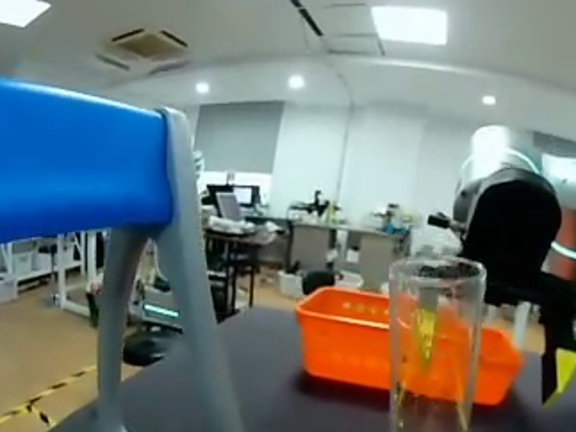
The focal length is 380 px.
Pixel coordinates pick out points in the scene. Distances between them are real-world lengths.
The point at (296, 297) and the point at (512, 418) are 135.8 inches apart.
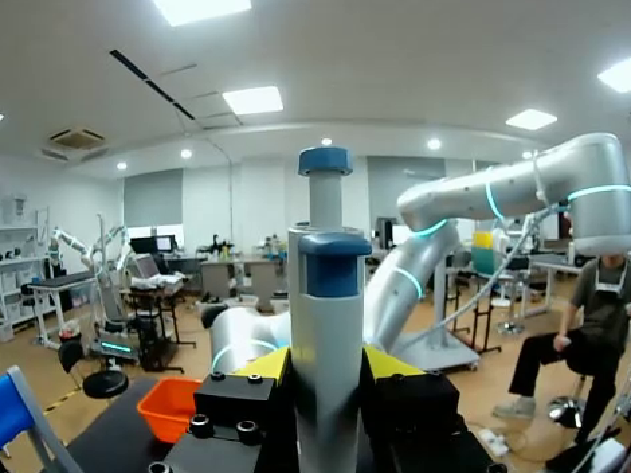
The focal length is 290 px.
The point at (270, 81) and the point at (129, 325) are 109.0 inches apart.
